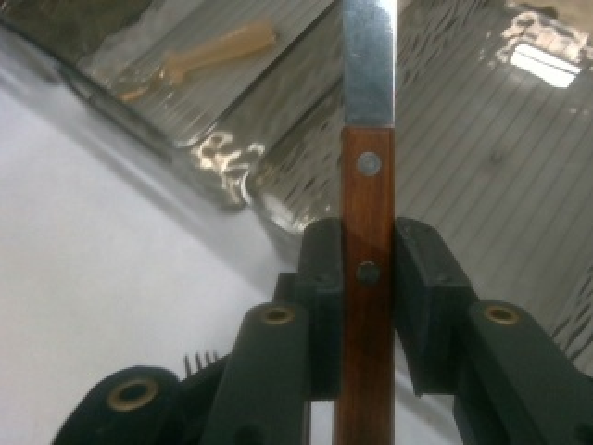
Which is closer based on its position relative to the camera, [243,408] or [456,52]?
[243,408]

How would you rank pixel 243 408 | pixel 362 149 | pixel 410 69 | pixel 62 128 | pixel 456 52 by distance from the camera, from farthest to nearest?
pixel 62 128
pixel 456 52
pixel 410 69
pixel 362 149
pixel 243 408

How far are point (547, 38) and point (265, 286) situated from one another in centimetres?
26.2

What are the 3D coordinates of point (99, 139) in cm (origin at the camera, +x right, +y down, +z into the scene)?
(-13.5, -5.7, 28.9)

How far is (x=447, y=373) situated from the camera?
71 mm

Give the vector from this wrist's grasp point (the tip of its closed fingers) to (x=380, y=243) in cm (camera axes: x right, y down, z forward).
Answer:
(0.0, -0.2, -2.4)

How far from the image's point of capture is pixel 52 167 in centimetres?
28.5

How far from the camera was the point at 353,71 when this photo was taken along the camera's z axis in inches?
3.43

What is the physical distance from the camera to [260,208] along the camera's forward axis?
175mm

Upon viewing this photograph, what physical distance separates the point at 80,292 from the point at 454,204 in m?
0.226

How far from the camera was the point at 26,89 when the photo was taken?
31.6 centimetres

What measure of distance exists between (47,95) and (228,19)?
14.6 centimetres

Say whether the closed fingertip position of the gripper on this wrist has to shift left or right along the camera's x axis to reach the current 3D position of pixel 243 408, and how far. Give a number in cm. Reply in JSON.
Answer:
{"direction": "left", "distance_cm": 2.5}

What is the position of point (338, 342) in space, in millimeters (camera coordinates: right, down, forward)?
(7, 21, 71)

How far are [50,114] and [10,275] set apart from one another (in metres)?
0.120

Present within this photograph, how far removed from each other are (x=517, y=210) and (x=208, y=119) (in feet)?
0.682

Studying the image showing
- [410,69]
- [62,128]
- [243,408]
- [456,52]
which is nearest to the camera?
[243,408]

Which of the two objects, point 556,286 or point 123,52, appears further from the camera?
point 123,52

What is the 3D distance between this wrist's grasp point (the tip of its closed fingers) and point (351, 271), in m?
0.025

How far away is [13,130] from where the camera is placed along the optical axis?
30.2 cm

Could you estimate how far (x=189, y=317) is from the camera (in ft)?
0.759

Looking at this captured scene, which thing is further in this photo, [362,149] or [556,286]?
[556,286]

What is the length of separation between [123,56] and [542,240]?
0.308 meters

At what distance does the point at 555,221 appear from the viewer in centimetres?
22.1

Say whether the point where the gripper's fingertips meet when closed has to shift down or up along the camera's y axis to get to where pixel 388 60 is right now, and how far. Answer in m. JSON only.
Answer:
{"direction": "up", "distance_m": 0.042}

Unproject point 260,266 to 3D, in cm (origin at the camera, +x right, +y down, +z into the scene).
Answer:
(-2.0, 2.5, 23.8)

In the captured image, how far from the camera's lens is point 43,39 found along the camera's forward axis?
0.256 meters
